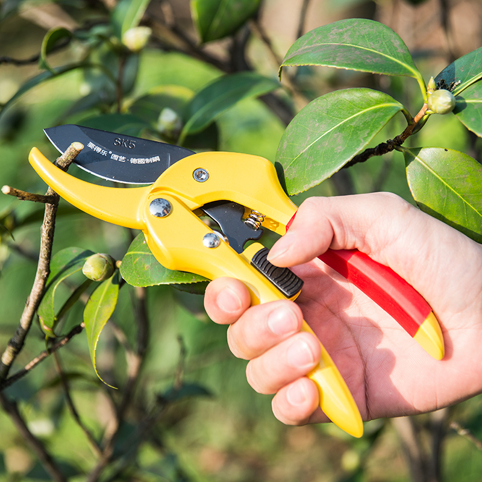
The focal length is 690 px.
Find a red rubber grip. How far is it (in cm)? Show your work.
Location: (381, 287)
Edge pixels: (329, 249), (424, 319)
Size in pixels = √((424 - 329)² + (319 - 249)²) = 118 px
True size ≈ 5.0 cm
Depth = focal length × true size / size in pixels = 690 × 5.0 / 118 = 29.2 cm
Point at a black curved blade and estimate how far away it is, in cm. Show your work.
Location: (117, 153)
Edge pixels: (47, 136), (193, 153)
Size in pixels = √((193 - 47)² + (153 - 136)²) = 147 px
True size ≈ 6.3 cm
Depth = focal length × true size / size in pixels = 690 × 6.3 / 147 = 29.6 cm
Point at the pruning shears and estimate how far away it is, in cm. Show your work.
Location: (237, 224)
Edge pixels: (53, 128), (441, 356)
Size in pixels = √((441 - 53)² + (356 - 128)²) = 450 px
True size ≈ 19.0 cm
Depth = focal length × true size / size in pixels = 690 × 19.0 / 450 = 29.1 cm
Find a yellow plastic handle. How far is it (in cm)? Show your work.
Location: (190, 235)
Edge pixels: (34, 148), (361, 423)
Size in pixels = √((361 - 34)² + (423 - 148)²) = 427 px
True size ≈ 17.7 cm
Depth = focal length × true size / size in pixels = 690 × 17.7 / 427 = 28.6 cm
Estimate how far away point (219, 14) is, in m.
0.342
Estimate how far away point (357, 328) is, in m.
0.343
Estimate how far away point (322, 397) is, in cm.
27.2
